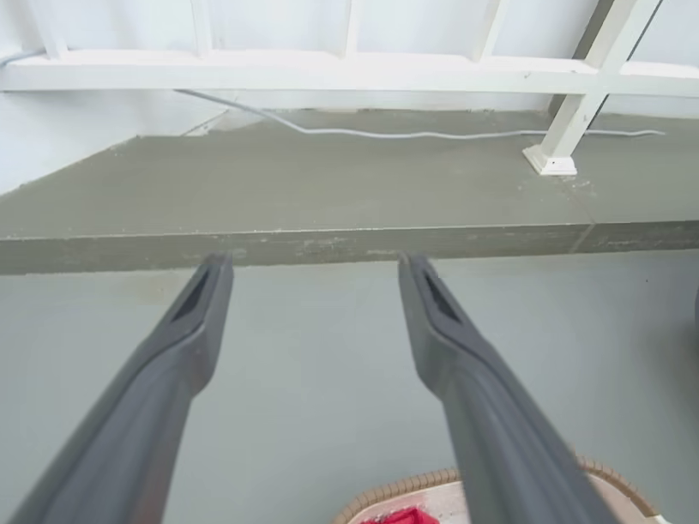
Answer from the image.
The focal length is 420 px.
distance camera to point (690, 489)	51 cm
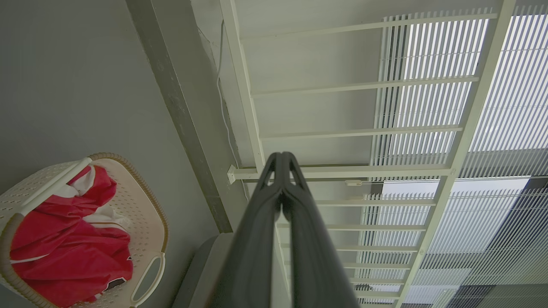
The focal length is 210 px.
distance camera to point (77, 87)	42 cm
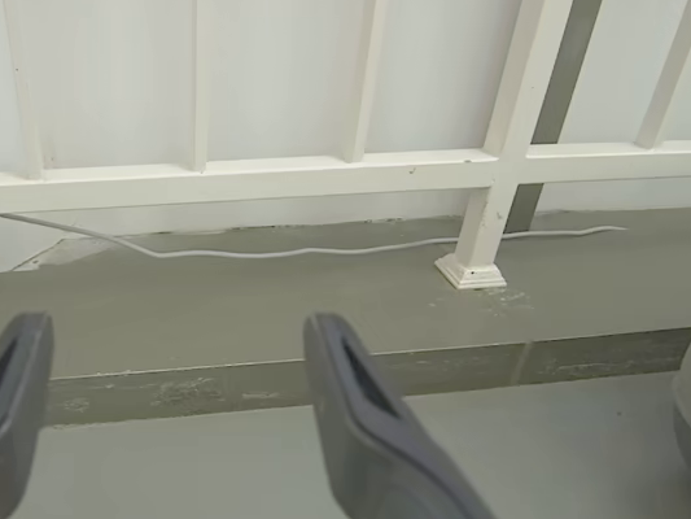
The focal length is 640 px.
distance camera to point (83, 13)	81 cm
